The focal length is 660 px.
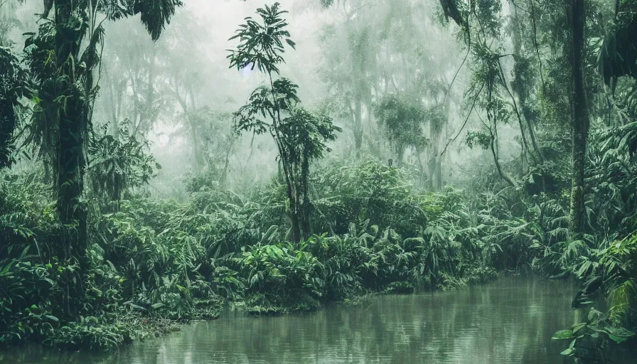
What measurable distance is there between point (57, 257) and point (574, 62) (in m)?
11.0

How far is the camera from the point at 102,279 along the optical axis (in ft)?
36.6

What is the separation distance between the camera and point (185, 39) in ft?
132

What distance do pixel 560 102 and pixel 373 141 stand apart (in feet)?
59.9

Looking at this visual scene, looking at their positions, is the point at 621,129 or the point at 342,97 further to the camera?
the point at 342,97

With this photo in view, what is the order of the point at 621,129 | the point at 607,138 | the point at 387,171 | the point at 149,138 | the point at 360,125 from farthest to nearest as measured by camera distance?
1. the point at 149,138
2. the point at 360,125
3. the point at 387,171
4. the point at 607,138
5. the point at 621,129

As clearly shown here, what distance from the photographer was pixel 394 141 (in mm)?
26797

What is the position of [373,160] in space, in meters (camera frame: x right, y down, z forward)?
(1.50, -0.59, 17.89)

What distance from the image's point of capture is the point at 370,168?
17.0 metres

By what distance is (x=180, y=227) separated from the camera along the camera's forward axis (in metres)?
16.8

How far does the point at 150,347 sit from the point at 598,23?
15679 millimetres

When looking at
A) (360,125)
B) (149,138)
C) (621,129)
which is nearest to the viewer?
(621,129)

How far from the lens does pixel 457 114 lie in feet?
137

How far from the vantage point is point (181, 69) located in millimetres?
39812

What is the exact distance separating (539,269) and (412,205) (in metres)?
3.88

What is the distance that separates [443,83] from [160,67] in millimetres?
16746

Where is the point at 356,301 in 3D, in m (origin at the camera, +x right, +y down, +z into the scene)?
(0.78, 2.46, 13.52)

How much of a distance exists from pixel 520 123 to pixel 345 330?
1053 centimetres

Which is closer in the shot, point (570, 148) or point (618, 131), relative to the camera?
point (618, 131)

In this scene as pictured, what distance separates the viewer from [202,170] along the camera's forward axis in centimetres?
3541

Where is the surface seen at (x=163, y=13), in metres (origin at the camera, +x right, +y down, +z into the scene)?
(-2.49, -2.70, 10.56)

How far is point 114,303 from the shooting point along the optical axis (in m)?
10.8
